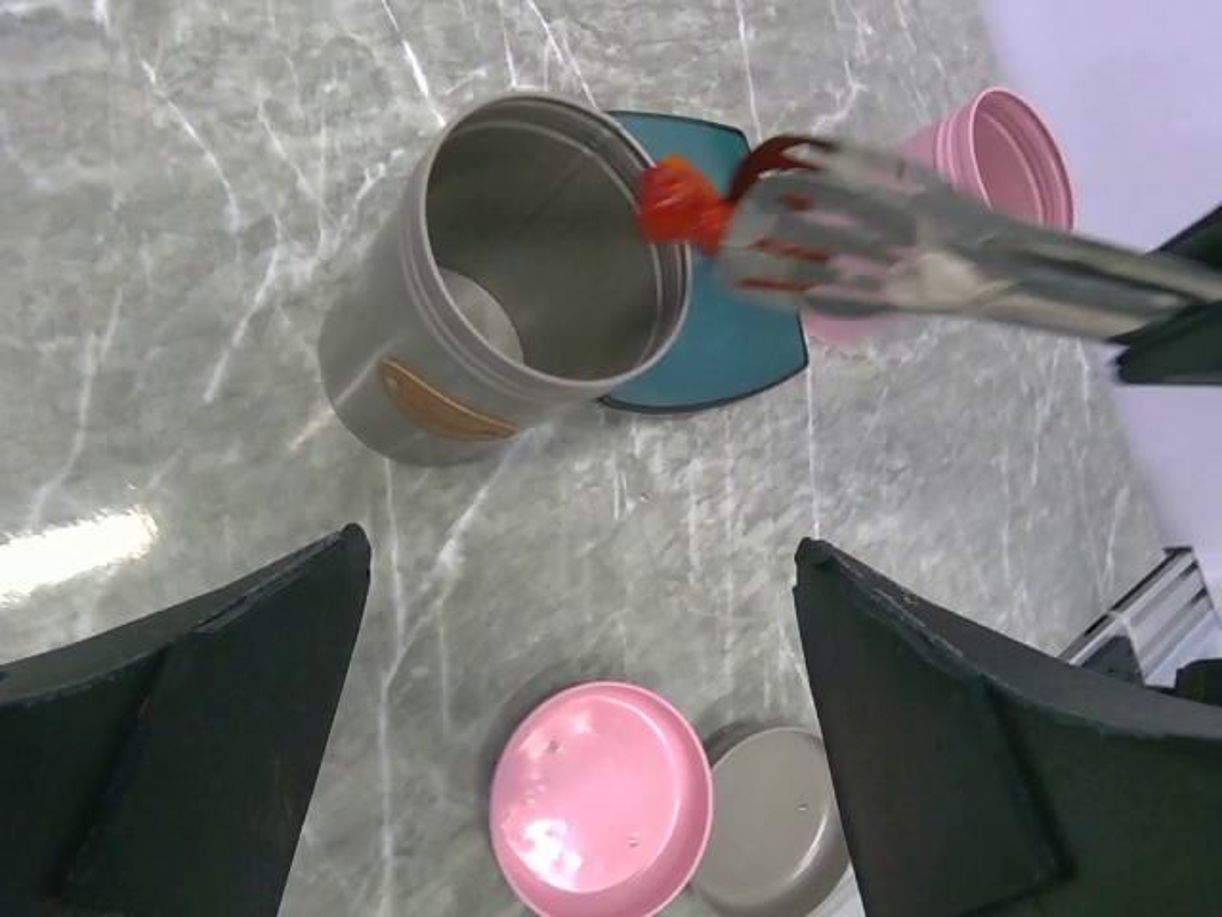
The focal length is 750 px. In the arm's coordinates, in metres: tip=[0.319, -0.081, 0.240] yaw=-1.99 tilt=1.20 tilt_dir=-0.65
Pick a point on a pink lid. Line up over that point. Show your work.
Pink lid: pixel (600, 816)
Where the gripper would land: (341, 606)
Error right in the image ≈ 0.134 m
Error up in the image ≈ -0.099 m
Image right, in the arm's axes = (cos(yaw), sin(yaw)) = (cos(-1.99), sin(-1.99)) = (-0.407, -0.913)
Image up, in the arm's axes = (-sin(yaw), cos(yaw)) = (0.913, -0.407)
Move = error right · image right + error up · image up = 0.134 · (-0.407, -0.913) + (-0.099) · (0.913, -0.407) = (-0.145, -0.082) m
New position = tip + move = (0.319, -0.081) + (-0.145, -0.082) = (0.174, -0.163) m
Length of the move = √((-0.145)² + (-0.082)²) = 0.167 m
Lined up to begin with (within 0.02 m)? 0.167 ≥ 0.02, so no
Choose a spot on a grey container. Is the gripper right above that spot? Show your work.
Grey container: pixel (510, 295)
Where the gripper would land: (341, 606)
Error right in the image ≈ 0.062 m
Error up in the image ≈ 0.160 m
Image right, in the arm's axes = (cos(yaw), sin(yaw)) = (cos(-1.99), sin(-1.99)) = (-0.407, -0.913)
Image up, in the arm's axes = (-sin(yaw), cos(yaw)) = (0.913, -0.407)
Move = error right · image right + error up · image up = 0.062 · (-0.407, -0.913) + 0.160 · (0.913, -0.407) = (0.121, -0.122) m
New position = tip + move = (0.319, -0.081) + (0.121, -0.122) = (0.440, -0.203) m
Length of the move = √(0.121² + (-0.122)²) = 0.172 m
Lined up (within 0.02 m)? 0.172 ≥ 0.02, so no
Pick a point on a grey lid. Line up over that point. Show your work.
Grey lid: pixel (774, 860)
Where the gripper would land: (341, 606)
Error right in the image ≈ 0.253 m
Error up in the image ≈ -0.133 m
Image right, in the arm's axes = (cos(yaw), sin(yaw)) = (cos(-1.99), sin(-1.99)) = (-0.407, -0.913)
Image up, in the arm's axes = (-sin(yaw), cos(yaw)) = (0.913, -0.407)
Move = error right · image right + error up · image up = 0.253 · (-0.407, -0.913) + (-0.133) · (0.913, -0.407) = (-0.224, -0.177) m
New position = tip + move = (0.319, -0.081) + (-0.224, -0.177) = (0.095, -0.258) m
Length of the move = √((-0.224)² + (-0.177)²) = 0.285 m
Lined up to begin with (within 0.02 m)? 0.285 ≥ 0.02, so no
